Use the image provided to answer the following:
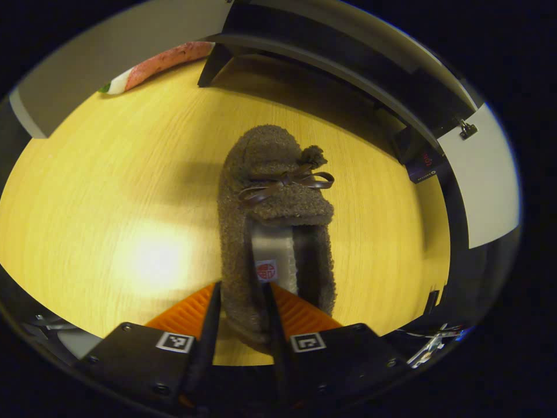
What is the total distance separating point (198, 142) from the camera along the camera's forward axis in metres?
0.207

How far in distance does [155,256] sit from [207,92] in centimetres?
30.3

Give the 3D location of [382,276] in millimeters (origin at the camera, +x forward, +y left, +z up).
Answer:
(244, -170, -116)

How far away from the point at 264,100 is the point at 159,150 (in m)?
0.211

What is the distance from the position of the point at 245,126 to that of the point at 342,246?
0.750ft

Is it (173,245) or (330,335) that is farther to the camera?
(173,245)

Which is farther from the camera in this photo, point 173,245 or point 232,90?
point 232,90

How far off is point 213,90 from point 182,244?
0.963 ft

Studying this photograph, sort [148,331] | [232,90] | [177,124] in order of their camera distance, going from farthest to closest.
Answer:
1. [232,90]
2. [177,124]
3. [148,331]

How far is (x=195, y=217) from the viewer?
17.5cm

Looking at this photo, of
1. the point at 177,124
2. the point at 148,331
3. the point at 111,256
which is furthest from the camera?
the point at 177,124

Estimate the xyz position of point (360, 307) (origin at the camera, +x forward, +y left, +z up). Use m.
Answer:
(0.213, -0.125, -0.156)

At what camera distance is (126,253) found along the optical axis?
0.134m

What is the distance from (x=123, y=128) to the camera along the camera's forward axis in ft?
0.551

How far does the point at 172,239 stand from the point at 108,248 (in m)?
0.077

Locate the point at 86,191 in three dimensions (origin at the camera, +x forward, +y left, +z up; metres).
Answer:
(0.128, 0.221, 0.026)

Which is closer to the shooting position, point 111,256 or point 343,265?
point 111,256

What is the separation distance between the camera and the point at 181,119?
0.209 meters

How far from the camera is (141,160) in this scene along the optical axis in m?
0.169

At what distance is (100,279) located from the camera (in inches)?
4.36

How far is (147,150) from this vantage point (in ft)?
0.574

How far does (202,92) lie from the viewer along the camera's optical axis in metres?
0.240

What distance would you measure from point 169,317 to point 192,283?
0.243 ft
